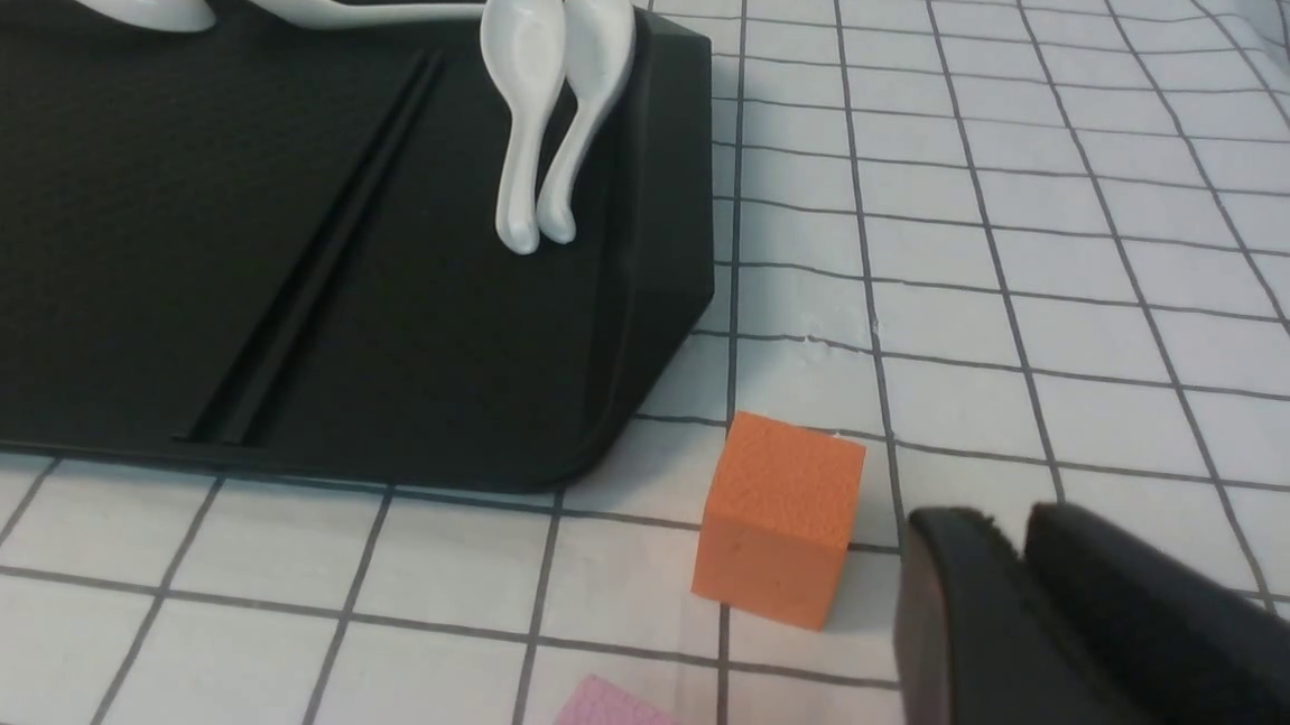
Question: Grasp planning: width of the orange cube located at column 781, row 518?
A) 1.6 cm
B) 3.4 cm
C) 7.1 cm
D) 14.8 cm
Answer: B

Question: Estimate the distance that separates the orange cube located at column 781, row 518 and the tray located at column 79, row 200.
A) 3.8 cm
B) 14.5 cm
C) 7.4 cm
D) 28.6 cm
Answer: D

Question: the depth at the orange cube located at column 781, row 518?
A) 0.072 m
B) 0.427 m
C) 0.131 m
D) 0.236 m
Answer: D

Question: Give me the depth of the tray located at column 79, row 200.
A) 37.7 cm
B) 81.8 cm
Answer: A

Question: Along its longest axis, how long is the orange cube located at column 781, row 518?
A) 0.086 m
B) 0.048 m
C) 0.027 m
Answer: B

